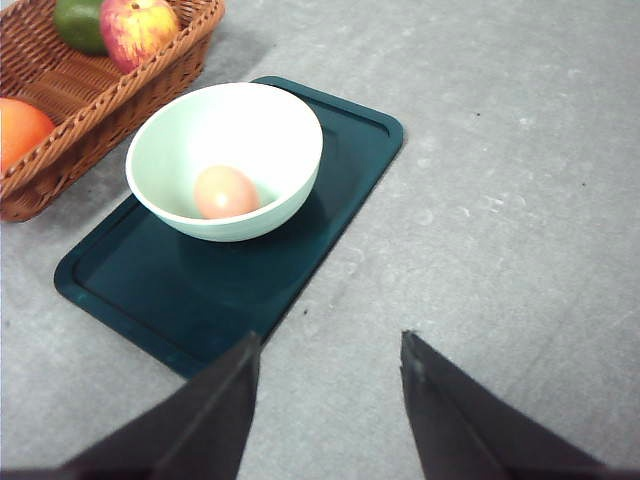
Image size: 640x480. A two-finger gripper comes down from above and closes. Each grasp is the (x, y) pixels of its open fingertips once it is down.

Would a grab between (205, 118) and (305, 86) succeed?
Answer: No

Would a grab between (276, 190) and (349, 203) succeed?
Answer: Yes

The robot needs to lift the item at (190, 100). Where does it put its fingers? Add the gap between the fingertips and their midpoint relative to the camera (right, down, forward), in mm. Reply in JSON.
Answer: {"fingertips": [[236, 177], [334, 148]], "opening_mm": 78, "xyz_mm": [-32, -57, 340]}

